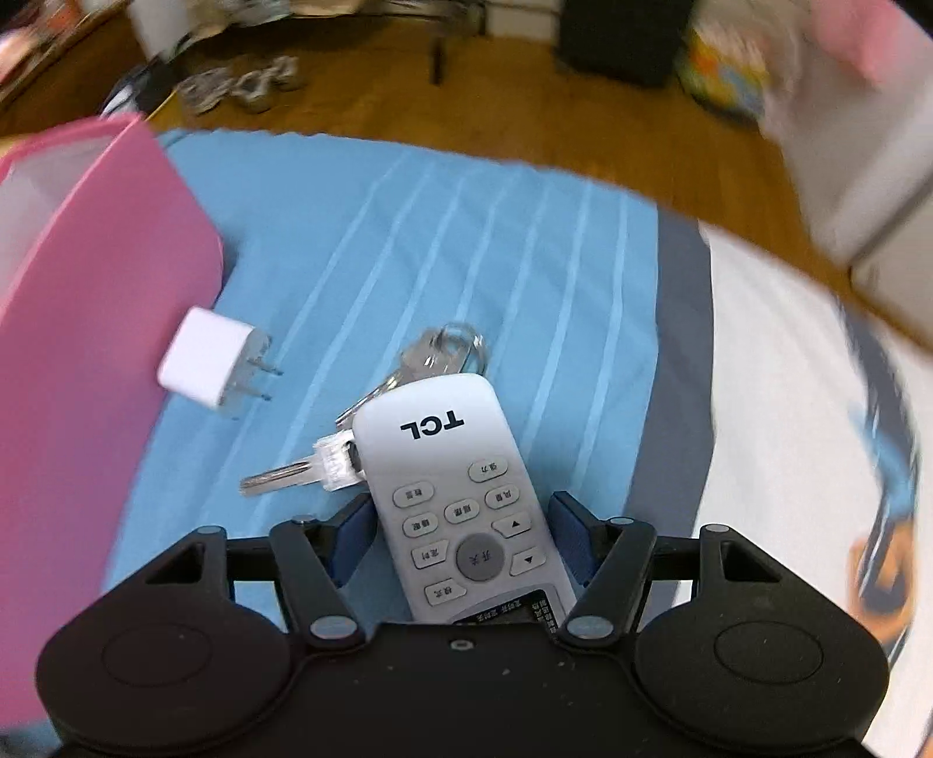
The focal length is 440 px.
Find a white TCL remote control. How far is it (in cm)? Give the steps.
Location: (474, 554)
Edges: (387, 541), (533, 489)
Size in pixels = sqrt((533 - 387)**2 + (541 - 489)**2) = 155 px
Actual size ~ 4.5 cm
Depth = focal length * actual size / size in pixels = 440 * 4.5 / 155 = 12.8 cm
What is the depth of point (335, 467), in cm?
15.4
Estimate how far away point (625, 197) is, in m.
0.21
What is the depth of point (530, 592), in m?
0.12
